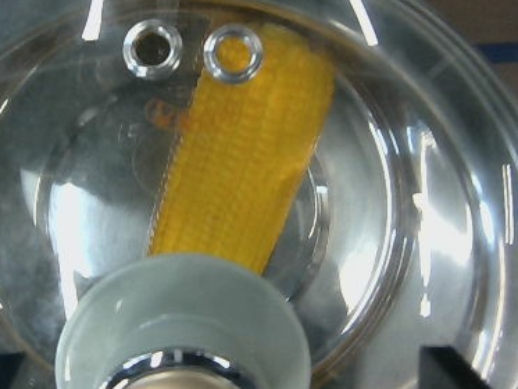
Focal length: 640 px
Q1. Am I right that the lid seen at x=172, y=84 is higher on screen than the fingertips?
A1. Yes.

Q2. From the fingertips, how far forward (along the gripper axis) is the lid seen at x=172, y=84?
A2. About 8.8 cm, forward only.

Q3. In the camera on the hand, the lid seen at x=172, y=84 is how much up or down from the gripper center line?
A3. I'd say 6.6 cm up.

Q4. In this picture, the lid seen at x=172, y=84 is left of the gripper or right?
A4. I'm going with left.

